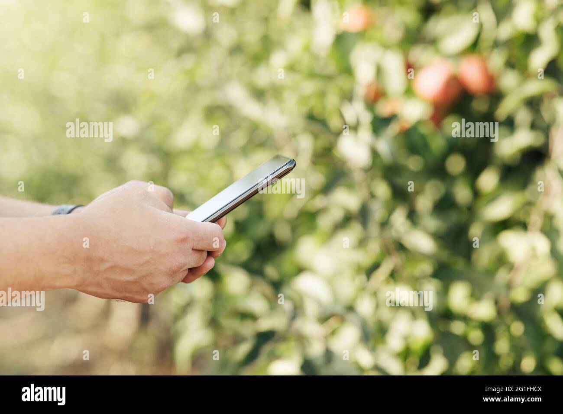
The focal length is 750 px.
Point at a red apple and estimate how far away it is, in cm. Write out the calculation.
Position in the image: (437, 83)
Endpoints: (414, 74), (461, 92)
Apparent size = √((461 − 414)² + (92 − 74)²) = 50 px
Actual size ≈ 7.5 cm
Distance from the camera = focal length × actual size / apparent size = 750 × 7.5 / 50 = 112.5 cm
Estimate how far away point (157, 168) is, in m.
1.48
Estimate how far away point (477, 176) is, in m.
1.18
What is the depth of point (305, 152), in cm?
114.0
